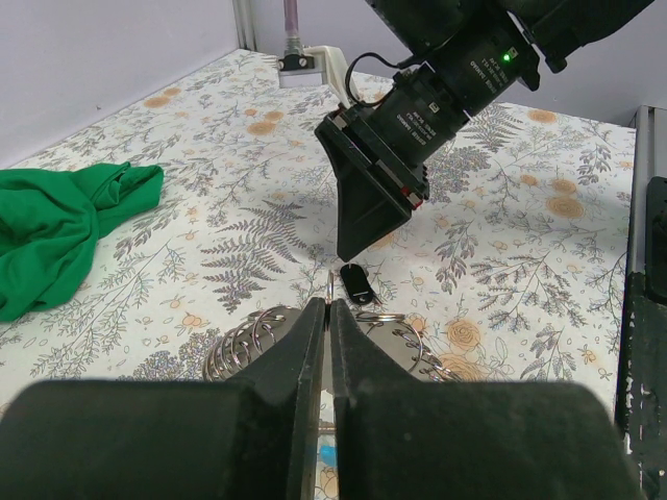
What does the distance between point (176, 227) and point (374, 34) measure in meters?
0.522

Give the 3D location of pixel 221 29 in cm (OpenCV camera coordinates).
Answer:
(-22.5, -44.5, 79.1)

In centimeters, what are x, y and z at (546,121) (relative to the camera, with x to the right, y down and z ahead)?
(30.3, -19.3, 57.7)

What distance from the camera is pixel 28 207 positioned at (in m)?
0.366

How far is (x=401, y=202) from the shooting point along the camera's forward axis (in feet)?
1.011

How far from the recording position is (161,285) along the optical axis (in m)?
0.371

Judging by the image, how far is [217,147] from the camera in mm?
540

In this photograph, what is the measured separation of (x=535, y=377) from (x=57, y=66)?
688mm

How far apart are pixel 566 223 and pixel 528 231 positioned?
4.6cm

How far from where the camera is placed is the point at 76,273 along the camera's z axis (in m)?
0.366

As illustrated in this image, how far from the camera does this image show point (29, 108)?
54.0 cm

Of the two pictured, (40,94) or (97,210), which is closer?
(97,210)

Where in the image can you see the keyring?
[246, 339]

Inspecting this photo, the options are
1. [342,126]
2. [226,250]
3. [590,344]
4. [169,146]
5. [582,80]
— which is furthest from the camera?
[582,80]

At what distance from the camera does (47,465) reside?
0.099 ft

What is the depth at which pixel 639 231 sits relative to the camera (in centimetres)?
40.9

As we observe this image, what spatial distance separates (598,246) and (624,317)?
8.5cm

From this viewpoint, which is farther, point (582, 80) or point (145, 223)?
point (582, 80)
